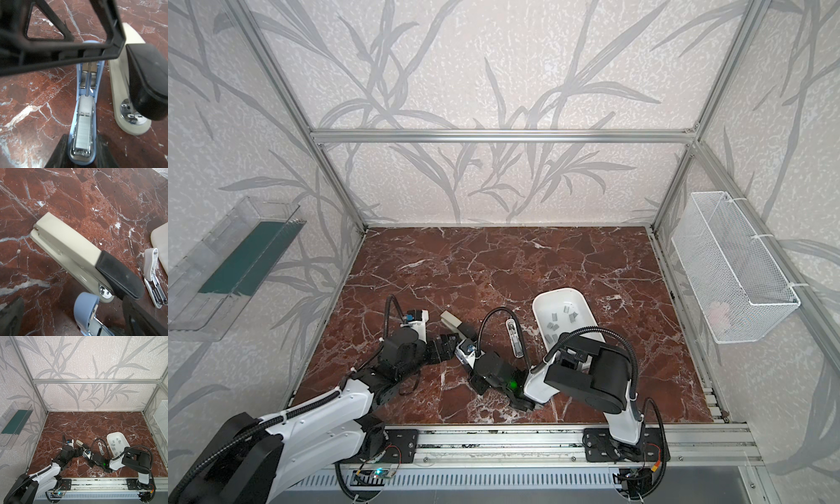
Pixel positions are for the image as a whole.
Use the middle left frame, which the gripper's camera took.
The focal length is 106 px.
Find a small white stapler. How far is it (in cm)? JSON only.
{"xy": [152, 275], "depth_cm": 21.4}
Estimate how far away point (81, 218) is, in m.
0.198
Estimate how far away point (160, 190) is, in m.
0.482
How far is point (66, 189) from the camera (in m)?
0.207
